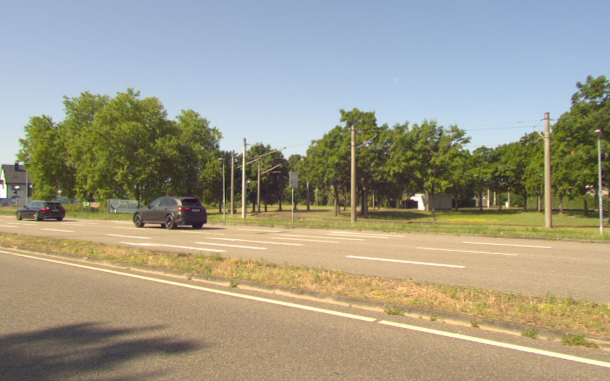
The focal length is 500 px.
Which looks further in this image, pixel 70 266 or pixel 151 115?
pixel 151 115

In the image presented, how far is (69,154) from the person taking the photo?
57116 mm

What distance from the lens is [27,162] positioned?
225 feet

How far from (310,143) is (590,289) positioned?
49384 mm

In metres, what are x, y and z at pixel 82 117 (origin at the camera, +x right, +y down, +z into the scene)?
(-31.05, -9.95, 69.12)

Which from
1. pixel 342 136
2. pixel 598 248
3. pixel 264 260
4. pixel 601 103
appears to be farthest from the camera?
pixel 342 136

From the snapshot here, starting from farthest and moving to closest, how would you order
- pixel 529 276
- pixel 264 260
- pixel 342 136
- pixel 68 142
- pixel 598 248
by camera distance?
1. pixel 68 142
2. pixel 342 136
3. pixel 598 248
4. pixel 264 260
5. pixel 529 276

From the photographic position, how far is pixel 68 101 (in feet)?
223

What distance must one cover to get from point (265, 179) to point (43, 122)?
31159mm

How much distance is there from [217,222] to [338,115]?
2272 cm

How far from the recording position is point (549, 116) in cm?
3073

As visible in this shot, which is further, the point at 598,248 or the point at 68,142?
the point at 68,142

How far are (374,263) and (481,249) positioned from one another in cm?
611

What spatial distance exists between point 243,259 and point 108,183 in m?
49.6

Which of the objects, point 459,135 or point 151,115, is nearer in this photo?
point 459,135

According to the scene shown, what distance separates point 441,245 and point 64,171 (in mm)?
61529

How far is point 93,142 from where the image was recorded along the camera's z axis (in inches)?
2119

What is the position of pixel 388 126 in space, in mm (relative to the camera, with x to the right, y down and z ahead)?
(8162, -6143, 49523)

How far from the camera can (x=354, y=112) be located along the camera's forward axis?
50.6 m

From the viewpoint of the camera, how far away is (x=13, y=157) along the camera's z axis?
68.1 meters

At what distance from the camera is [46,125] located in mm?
67154

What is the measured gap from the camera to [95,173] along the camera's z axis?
56.0 metres

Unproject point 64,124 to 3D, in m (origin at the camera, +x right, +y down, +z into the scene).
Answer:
(-33.19, -8.86, 68.39)
